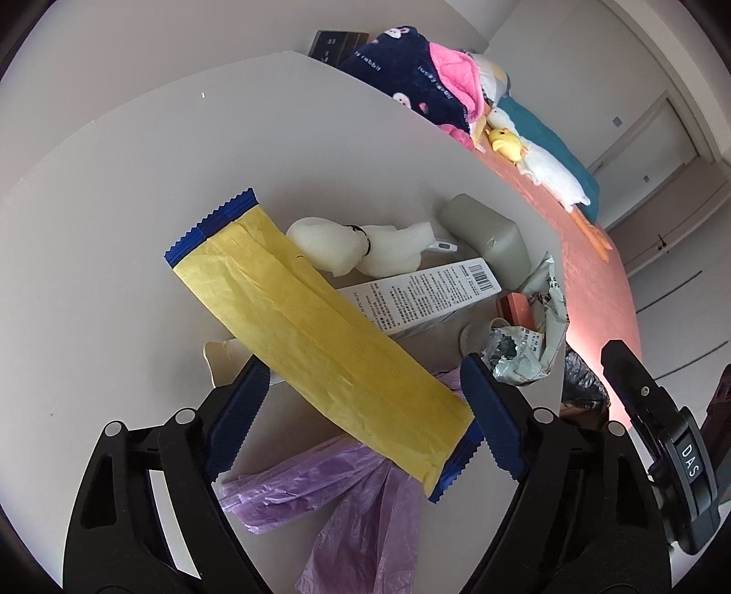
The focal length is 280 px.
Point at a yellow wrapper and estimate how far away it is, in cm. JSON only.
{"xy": [320, 338], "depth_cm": 9.4}
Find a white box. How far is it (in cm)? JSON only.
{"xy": [425, 293], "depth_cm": 14.4}
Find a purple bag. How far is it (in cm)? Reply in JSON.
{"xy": [347, 485], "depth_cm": 10.1}
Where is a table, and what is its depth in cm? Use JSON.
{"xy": [137, 183], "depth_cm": 12.9}
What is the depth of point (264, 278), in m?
0.097
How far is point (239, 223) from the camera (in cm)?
10.5
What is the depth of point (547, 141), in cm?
130.1
